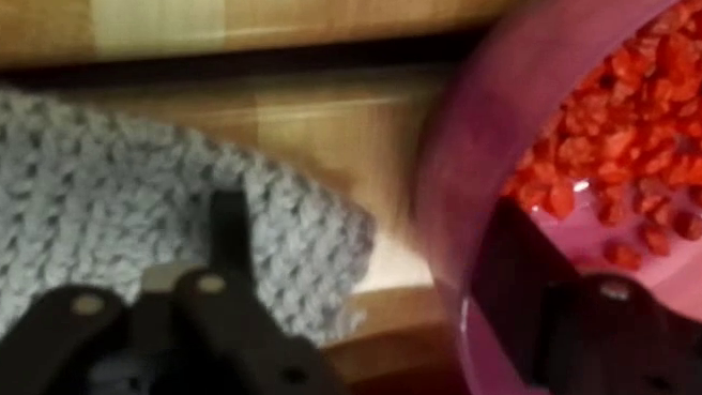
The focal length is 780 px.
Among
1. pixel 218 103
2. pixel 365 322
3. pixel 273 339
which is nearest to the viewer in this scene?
pixel 273 339

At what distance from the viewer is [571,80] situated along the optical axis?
144mm

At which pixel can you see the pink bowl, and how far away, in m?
[498, 99], 0.158 m

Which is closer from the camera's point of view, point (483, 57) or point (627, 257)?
point (483, 57)

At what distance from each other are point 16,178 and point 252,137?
0.169 ft

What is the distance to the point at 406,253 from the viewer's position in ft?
0.657

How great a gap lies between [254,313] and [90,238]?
0.180ft

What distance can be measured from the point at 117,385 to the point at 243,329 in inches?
0.81

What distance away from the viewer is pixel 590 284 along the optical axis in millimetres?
136

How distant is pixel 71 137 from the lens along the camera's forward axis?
0.141m

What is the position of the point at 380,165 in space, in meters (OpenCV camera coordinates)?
(0.006, -0.008, 0.185)

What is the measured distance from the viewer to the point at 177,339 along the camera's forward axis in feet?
0.381

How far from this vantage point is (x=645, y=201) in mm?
208

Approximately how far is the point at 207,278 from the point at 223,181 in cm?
3.8

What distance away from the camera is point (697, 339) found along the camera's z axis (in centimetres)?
13.2

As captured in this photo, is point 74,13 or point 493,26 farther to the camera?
point 493,26

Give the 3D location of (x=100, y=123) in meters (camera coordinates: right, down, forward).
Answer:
(-0.047, -0.014, 0.144)

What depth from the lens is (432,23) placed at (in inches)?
6.84
